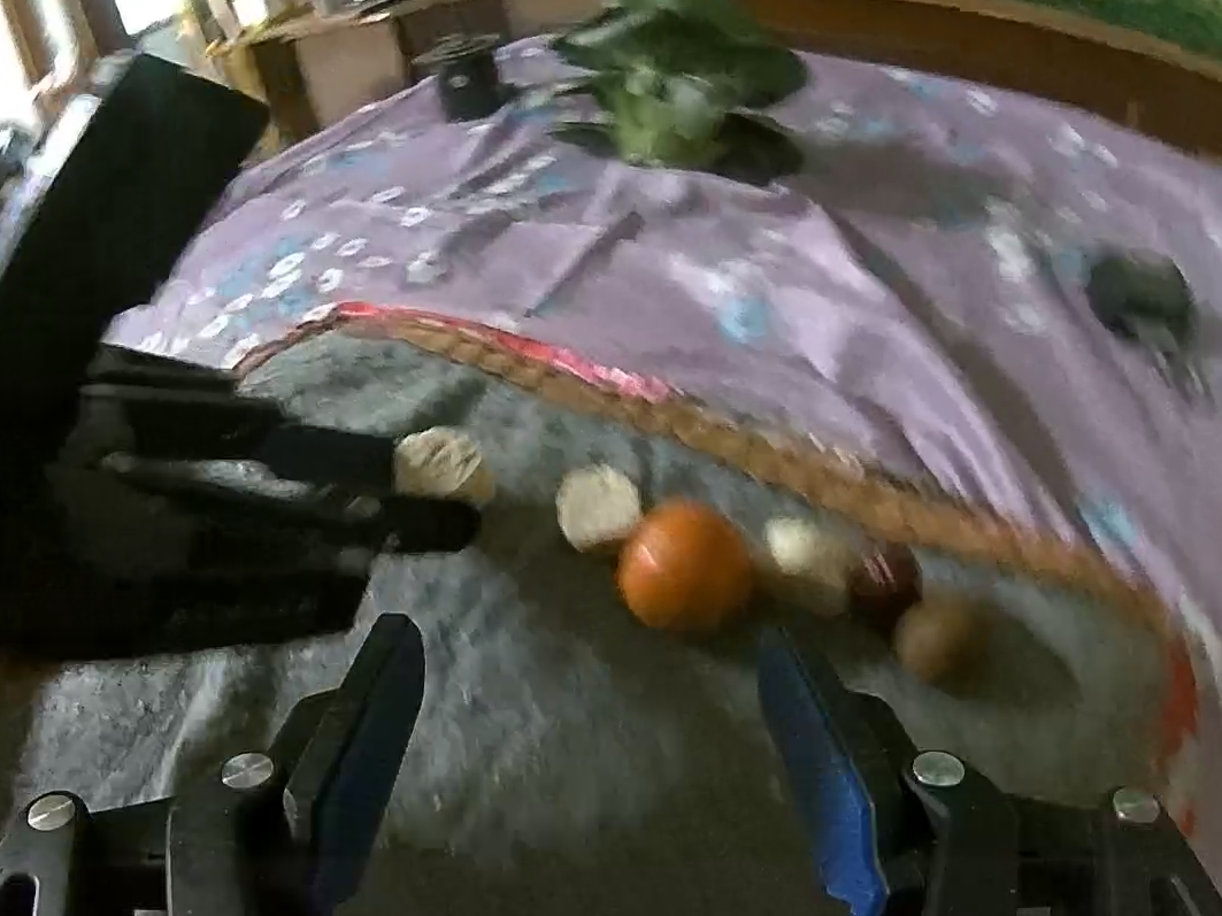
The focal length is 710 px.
<question>Measure the width of the brown round fruit at (685, 566) from the image. Give it in centimeters.</question>
<answer>3.4 centimeters</answer>
<question>please estimate depth for the brown round fruit at (685, 566)
Give it in centimeters.</question>
<answer>17.3 centimeters</answer>
